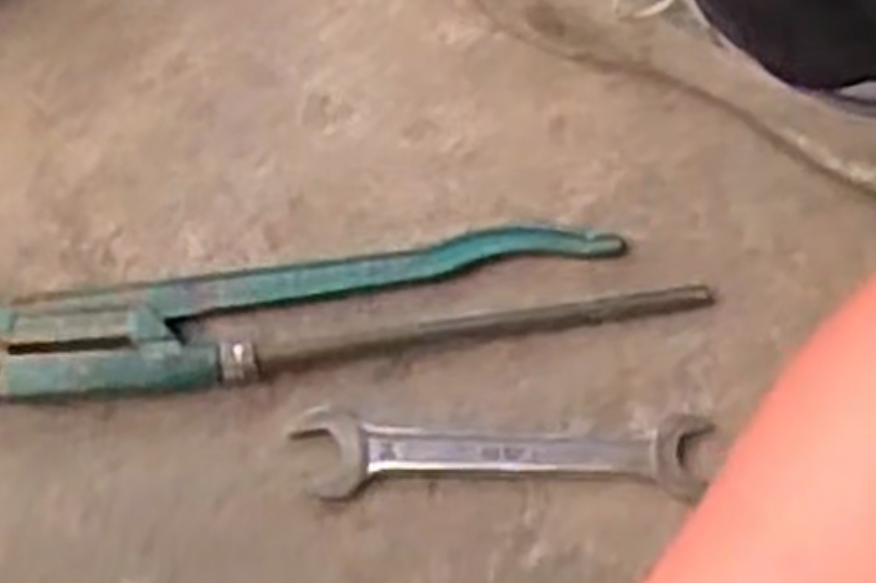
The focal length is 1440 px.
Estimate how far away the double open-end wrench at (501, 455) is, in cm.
72.4
